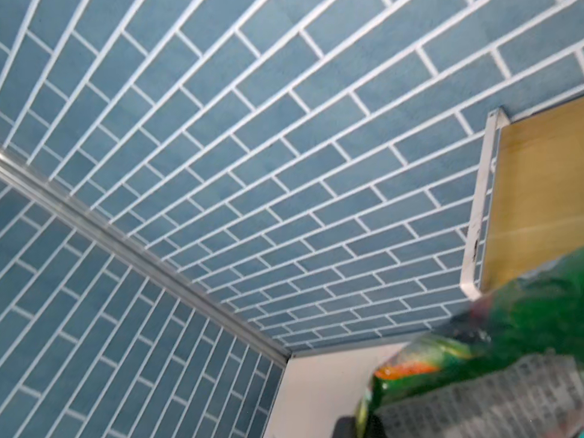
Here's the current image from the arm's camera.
**Question:** Depth estimate for point (27, 289), please. Answer in inches.
**Answer:** 31.6 inches

**Question:** Between point (279, 237) and point (212, 426), how much farther out is the latter (inches)?
**Answer:** 8.2 inches

**Question:** Now find how far point (27, 289) is from point (212, 426). Answer in inches.
**Answer:** 17.6 inches

**Question:** Compare the depth of point (396, 45) and point (148, 322). Which is farther?
**Answer:** point (148, 322)

**Question:** Quick sanity check: point (531, 116) more than 8 inches out from the camera? Yes or no?
**Answer:** yes

